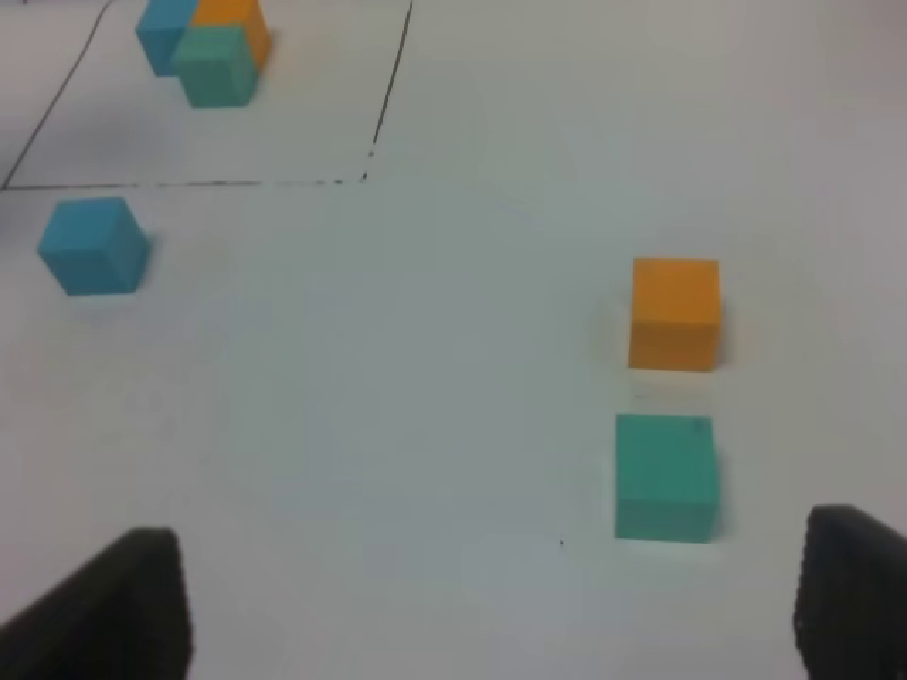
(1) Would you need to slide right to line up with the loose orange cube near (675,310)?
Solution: yes
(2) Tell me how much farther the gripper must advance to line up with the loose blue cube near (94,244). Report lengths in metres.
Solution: 0.366
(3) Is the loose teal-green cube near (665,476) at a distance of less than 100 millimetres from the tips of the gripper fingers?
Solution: no
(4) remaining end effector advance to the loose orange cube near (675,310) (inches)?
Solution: 11.0
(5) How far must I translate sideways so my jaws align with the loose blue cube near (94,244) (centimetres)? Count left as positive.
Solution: +19.0
